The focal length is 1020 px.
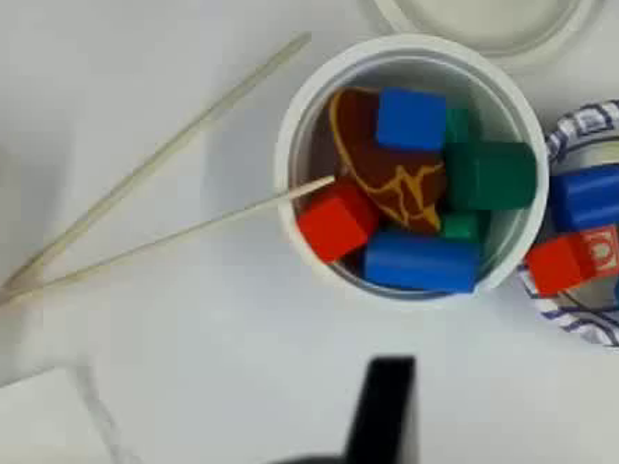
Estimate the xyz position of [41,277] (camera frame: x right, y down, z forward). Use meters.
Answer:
(-0.148, 0.027, 0.617)

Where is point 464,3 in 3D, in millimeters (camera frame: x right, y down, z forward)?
(95, -140, 629)

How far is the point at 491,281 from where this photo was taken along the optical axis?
0.576m

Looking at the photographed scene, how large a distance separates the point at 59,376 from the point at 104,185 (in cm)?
11.1

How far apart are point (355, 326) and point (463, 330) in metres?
0.068

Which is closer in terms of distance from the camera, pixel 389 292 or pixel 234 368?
pixel 389 292

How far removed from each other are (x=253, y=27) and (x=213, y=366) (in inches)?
7.93

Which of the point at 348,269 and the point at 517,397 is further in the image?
the point at 517,397

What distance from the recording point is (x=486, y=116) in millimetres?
595

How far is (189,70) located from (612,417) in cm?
34.0

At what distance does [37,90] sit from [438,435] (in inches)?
12.14

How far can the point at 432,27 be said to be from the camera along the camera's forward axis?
62.6 centimetres

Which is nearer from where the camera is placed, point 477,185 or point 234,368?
point 477,185

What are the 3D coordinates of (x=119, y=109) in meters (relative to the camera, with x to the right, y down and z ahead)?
(-0.105, -0.069, 0.618)

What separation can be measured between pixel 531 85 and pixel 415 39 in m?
0.103

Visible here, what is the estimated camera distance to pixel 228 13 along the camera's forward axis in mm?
621

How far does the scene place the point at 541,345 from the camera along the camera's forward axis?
2.099 feet

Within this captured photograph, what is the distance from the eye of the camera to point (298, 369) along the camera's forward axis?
62.9 centimetres

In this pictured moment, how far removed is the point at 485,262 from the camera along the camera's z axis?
586 millimetres

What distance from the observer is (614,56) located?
2.096 feet

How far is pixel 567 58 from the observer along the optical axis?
25.04 inches
